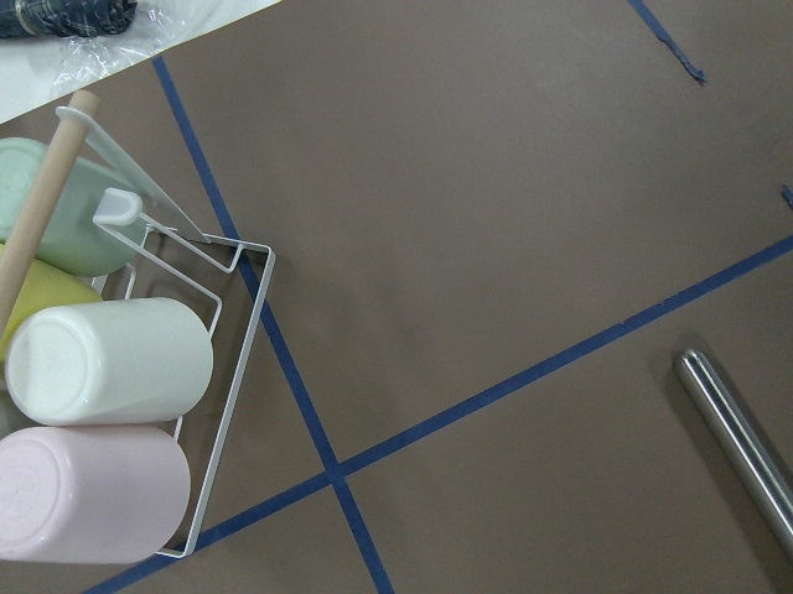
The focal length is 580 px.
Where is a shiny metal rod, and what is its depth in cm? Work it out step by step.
Pixel: (761, 475)
Opposite edges: (731, 460), (761, 441)
Size in the image = √((761 - 731)² + (460 - 441)²) = 36 px
True size ≈ 2.4 cm
Depth = focal length × true size / size in the image = 580 × 2.4 / 36 = 38.7 cm
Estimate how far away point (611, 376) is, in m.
0.41
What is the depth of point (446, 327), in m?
0.42
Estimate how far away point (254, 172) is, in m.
0.47
